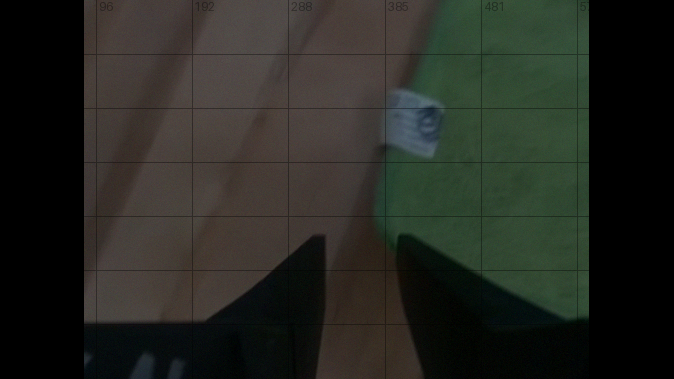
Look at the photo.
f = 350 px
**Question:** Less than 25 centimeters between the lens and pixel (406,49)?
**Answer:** yes

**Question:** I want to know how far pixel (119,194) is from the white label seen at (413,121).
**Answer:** roughly 11.7 centimeters

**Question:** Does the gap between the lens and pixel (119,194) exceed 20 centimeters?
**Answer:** no

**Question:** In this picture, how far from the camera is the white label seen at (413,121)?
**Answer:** roughly 12.5 centimeters

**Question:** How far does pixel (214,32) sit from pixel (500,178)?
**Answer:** roughly 12.5 centimeters

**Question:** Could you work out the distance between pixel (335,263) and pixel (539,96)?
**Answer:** roughly 9.3 centimeters

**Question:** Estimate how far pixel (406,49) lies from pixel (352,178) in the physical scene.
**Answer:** roughly 5.4 centimeters

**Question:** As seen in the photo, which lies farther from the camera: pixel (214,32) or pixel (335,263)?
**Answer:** pixel (214,32)

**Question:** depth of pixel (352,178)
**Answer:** roughly 12.5 centimeters

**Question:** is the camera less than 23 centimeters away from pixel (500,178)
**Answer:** yes

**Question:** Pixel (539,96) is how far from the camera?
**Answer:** roughly 12.4 centimeters

